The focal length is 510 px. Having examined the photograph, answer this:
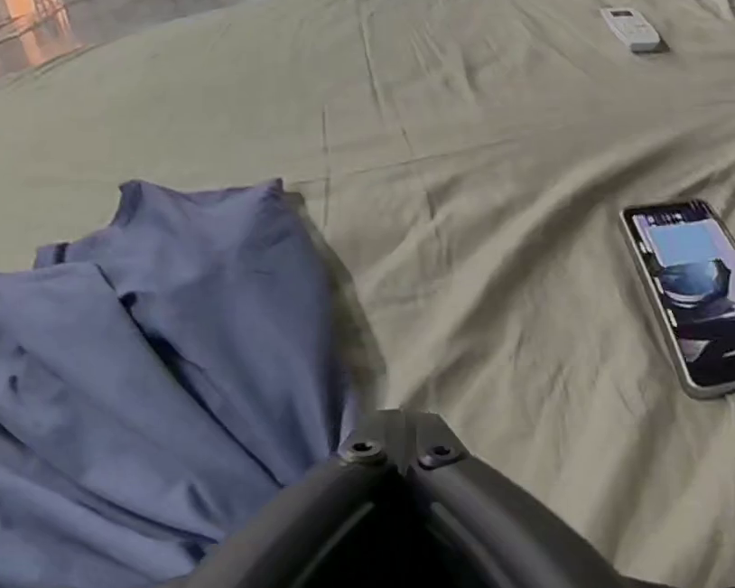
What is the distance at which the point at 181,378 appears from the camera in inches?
11.11

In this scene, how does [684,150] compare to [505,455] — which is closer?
[505,455]

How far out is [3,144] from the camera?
0.665m

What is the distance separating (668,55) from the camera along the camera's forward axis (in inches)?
18.56

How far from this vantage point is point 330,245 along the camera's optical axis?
36.7cm

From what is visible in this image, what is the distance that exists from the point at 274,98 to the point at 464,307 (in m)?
0.384

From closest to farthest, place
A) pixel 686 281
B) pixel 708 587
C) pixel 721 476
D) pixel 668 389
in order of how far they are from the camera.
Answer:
pixel 708 587
pixel 721 476
pixel 668 389
pixel 686 281

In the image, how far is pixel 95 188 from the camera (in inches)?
19.38

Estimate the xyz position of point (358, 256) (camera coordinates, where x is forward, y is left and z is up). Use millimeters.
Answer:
(355, 6, 25)

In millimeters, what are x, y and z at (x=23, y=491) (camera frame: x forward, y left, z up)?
(246, 198, -123)

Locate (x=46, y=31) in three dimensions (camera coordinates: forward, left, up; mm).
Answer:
(4201, 3442, 2545)

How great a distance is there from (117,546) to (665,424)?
0.278 meters

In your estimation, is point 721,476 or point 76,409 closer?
point 721,476

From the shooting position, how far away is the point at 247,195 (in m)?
0.387

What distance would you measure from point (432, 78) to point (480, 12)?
23.8 centimetres

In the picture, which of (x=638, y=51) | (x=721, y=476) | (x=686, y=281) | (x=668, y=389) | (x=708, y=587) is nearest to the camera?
(x=708, y=587)

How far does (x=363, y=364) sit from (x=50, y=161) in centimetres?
53.3

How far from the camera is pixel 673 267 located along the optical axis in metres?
0.281

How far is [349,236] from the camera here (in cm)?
37.2

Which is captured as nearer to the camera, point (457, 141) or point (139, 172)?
point (457, 141)

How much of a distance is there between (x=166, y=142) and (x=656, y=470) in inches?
21.60

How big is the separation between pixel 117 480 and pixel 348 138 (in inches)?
13.80

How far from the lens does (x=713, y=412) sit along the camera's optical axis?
0.220m
